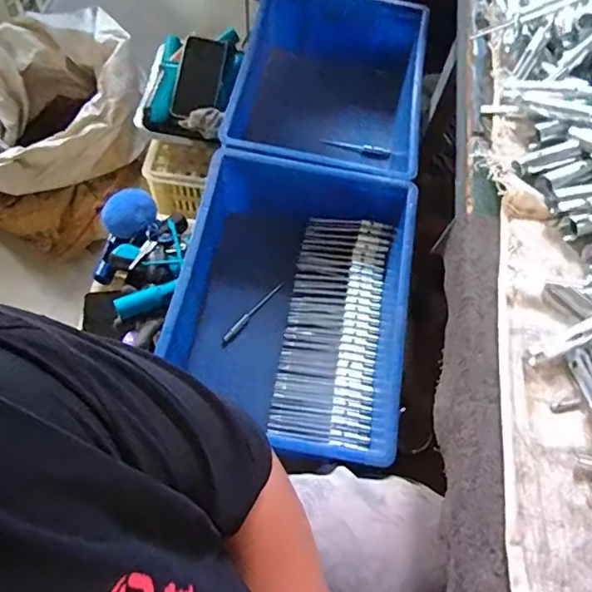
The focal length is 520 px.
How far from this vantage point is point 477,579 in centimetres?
38.7

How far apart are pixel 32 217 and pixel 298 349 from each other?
2.221 ft

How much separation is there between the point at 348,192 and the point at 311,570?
52.7cm

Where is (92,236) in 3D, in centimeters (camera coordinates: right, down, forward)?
(-43.4, -12.7, 111.5)

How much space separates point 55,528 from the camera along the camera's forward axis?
184 millimetres

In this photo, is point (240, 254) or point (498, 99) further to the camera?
point (240, 254)

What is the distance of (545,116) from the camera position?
0.573 m

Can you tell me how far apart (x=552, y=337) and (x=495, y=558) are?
191 mm

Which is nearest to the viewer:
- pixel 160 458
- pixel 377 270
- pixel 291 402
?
pixel 160 458

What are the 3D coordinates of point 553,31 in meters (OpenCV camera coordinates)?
(0.299, -0.307, 0.606)

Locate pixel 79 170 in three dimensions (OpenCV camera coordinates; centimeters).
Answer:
(-43.0, -25.0, 103.6)

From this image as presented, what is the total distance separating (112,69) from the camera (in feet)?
3.246

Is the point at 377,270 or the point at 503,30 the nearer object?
the point at 503,30

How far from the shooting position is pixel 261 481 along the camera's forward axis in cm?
39.4

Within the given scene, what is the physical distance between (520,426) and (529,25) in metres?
0.475

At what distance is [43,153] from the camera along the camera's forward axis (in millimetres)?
985

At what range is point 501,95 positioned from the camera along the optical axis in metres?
0.595

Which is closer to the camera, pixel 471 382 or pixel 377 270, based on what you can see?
pixel 471 382

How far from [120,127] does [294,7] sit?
40.1 centimetres

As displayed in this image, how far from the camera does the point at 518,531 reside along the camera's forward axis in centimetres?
40.0

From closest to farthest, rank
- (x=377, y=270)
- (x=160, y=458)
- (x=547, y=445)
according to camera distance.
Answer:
(x=160, y=458)
(x=547, y=445)
(x=377, y=270)

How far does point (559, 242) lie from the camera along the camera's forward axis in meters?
0.514

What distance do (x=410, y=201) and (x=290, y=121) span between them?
47.6 cm
